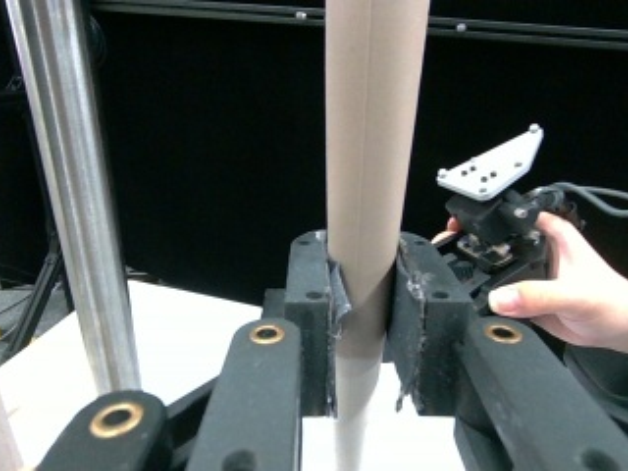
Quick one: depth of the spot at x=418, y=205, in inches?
about 45.3 inches

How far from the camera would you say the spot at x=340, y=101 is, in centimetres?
about 7.5 centimetres

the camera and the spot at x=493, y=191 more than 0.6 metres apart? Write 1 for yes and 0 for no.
0

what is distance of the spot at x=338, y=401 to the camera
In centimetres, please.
about 12.1 centimetres

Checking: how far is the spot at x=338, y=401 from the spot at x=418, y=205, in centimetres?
about 107.5 centimetres

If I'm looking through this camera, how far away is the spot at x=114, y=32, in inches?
about 44.5 inches

